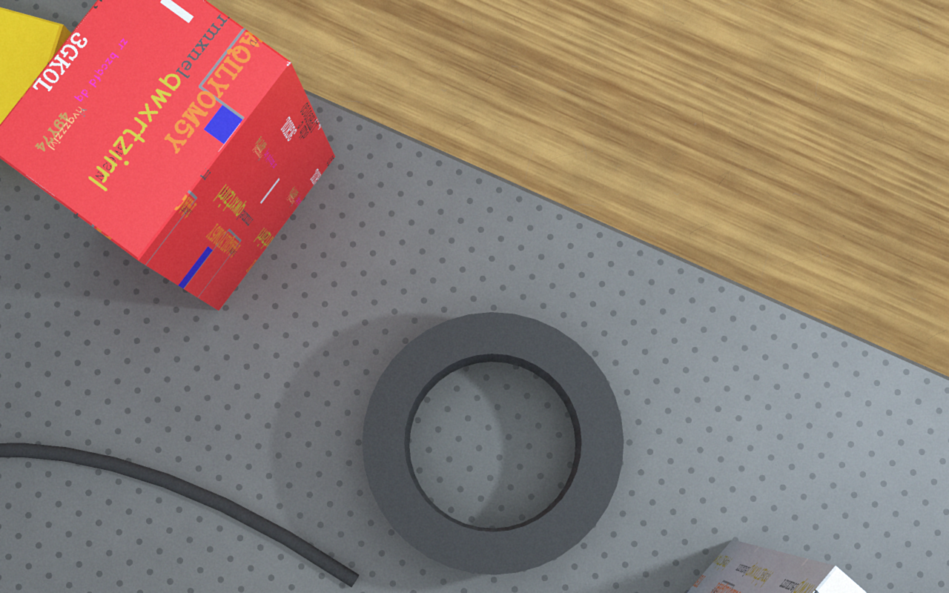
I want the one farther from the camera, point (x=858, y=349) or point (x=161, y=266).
point (x=858, y=349)
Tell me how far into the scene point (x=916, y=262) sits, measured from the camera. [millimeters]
1501 mm
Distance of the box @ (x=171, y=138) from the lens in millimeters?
561 mm
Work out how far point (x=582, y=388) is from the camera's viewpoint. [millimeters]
673 mm
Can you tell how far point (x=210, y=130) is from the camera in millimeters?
562 mm
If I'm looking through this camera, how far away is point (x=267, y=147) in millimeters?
613 mm
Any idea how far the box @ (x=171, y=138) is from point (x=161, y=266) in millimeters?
54 mm
